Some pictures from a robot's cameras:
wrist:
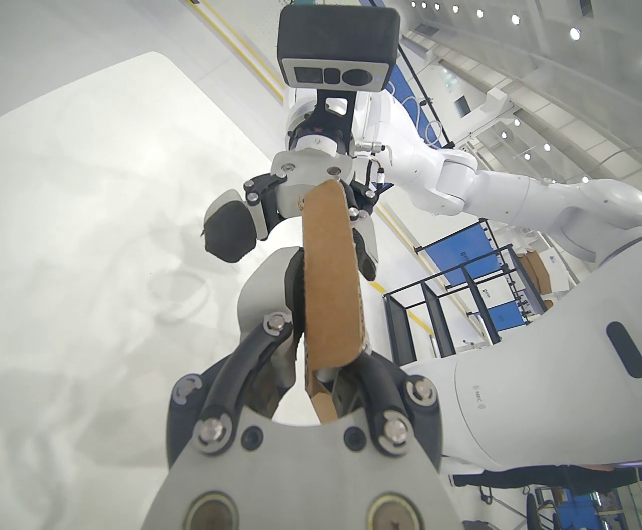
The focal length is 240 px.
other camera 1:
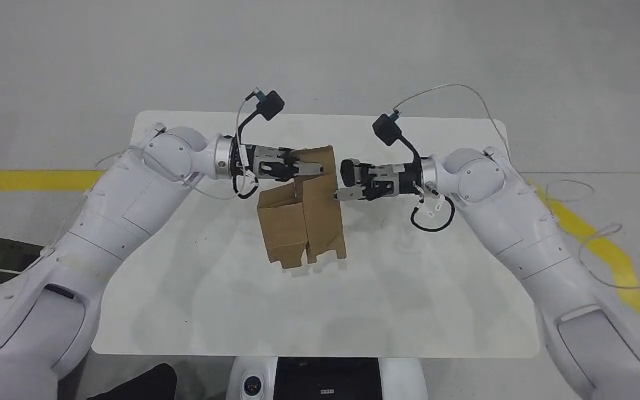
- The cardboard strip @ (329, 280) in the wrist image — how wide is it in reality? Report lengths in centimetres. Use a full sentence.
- The cardboard strip @ (329, 280) in the wrist image is roughly 2.3 cm across.
